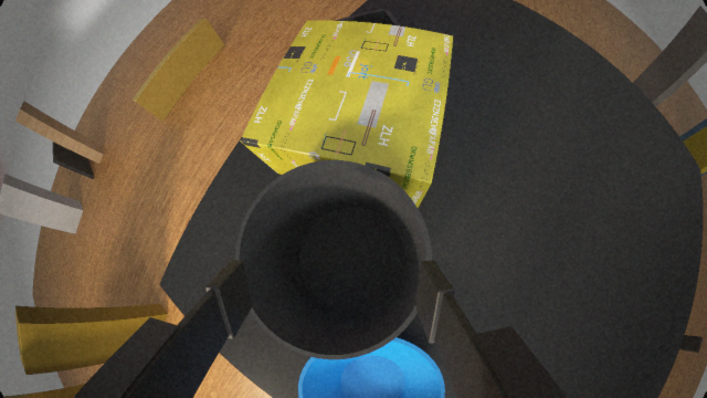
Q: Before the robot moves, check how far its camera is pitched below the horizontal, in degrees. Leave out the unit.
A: 74
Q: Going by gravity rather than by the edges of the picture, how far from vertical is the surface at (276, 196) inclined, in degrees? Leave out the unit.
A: 2
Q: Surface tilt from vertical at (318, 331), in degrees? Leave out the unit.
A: 2
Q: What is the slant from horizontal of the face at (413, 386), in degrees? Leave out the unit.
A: 47
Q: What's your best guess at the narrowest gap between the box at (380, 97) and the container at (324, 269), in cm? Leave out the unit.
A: 1
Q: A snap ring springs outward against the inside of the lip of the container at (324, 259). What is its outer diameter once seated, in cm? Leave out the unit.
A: 12
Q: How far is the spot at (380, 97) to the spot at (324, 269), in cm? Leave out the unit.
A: 17
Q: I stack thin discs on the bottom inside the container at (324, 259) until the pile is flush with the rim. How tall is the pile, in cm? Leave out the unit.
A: 11
